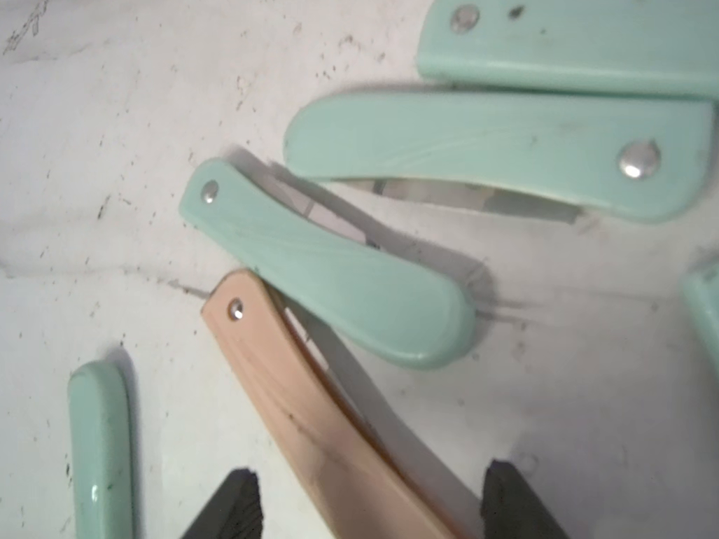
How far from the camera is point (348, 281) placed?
113mm

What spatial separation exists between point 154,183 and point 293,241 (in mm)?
76

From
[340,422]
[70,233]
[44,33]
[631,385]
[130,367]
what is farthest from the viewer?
[44,33]

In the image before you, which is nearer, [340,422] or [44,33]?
[340,422]

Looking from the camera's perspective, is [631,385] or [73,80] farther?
[73,80]

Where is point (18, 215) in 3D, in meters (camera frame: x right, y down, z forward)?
(-0.156, -0.024, 0.217)

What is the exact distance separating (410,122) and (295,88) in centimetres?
4.7

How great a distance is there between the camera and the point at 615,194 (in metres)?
0.088

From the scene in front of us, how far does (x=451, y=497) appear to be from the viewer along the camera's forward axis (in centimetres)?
10.5

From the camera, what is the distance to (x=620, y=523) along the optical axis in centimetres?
8.9

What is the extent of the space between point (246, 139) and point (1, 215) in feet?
0.513

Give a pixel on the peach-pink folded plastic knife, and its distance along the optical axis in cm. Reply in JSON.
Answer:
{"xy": [339, 446], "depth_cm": 11.0}

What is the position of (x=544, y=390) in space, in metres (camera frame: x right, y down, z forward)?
(0.037, 0.022, 0.097)

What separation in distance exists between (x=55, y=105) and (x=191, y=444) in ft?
0.531

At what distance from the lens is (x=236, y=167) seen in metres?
0.147

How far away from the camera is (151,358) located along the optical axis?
0.522 ft

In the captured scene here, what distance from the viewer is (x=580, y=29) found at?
9.1 centimetres

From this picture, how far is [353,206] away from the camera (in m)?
0.123
